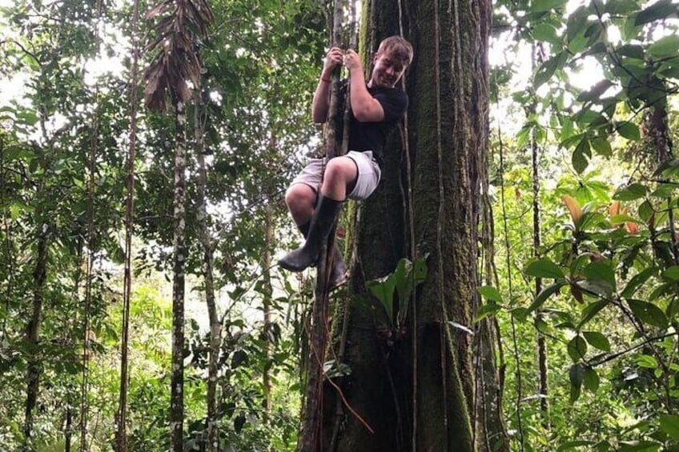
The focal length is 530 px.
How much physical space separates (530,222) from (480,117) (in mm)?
4493

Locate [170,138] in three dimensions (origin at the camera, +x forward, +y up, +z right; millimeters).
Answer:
(4891, 801, -1554)

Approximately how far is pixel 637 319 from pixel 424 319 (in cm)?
82

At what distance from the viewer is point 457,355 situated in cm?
230

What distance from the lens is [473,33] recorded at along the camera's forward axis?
2795 mm

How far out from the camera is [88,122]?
456 centimetres

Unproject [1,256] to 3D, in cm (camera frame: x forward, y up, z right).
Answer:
(418, -24, -266)

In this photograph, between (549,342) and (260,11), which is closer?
(260,11)

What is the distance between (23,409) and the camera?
18.3 feet

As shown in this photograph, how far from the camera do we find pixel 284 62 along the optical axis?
5348 millimetres

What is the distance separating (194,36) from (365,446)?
280 cm

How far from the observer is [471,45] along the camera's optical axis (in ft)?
9.11

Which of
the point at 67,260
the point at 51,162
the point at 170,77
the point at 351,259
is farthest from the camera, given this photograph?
the point at 67,260

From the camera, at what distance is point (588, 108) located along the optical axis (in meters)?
1.83

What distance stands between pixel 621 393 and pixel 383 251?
3462 mm

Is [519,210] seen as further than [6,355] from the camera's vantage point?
Yes

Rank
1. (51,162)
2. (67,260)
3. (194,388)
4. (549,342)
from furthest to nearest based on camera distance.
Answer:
(194,388)
(549,342)
(67,260)
(51,162)

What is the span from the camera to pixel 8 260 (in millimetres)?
3789

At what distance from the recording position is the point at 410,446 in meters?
2.21

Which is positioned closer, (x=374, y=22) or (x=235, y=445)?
(x=374, y=22)

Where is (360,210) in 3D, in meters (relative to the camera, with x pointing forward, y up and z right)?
(2.67, 0.08, 0.11)

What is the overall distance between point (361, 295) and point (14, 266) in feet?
9.47

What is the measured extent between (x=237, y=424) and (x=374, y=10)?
8.24 ft
